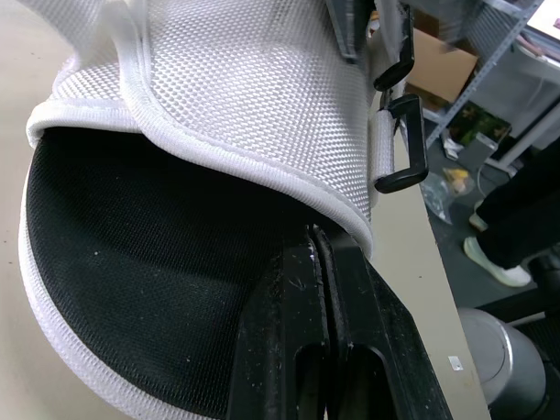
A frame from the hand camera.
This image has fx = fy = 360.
Tell me how far into the scene the spot at (374, 136) sits, measured from the camera. Report lengths in inches. Roughly is fine. Answer in a sentence.
Answer: It's 5 inches away.
Tell me how far into the scene the spot at (88, 271) sits, measured from the camera. Report lengths in inches. Roughly is fine. Answer in a sentence.
Answer: It's 4 inches away.
Tell me how far into the scene the spot at (173, 391) sits, measured from the camera. Report lengths in inches. Roughly is fine. Answer in a sentence.
Answer: It's 3 inches away.
